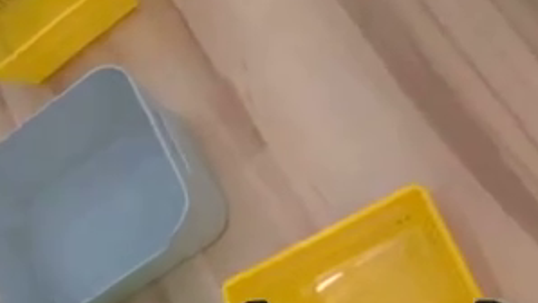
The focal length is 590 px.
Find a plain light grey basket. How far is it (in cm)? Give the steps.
Position in the image: (85, 206)
Edge pixels: (17, 132), (121, 296)
Apparent span = √((121 - 17)² + (296 - 132)²) = 194 px
Physical span ≈ 15.0 cm
Depth = focal length · physical span / apparent span = 590 · 15.0 / 194 = 45.6 cm
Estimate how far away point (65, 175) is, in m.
0.51
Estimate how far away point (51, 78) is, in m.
0.53
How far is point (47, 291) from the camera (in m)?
0.50
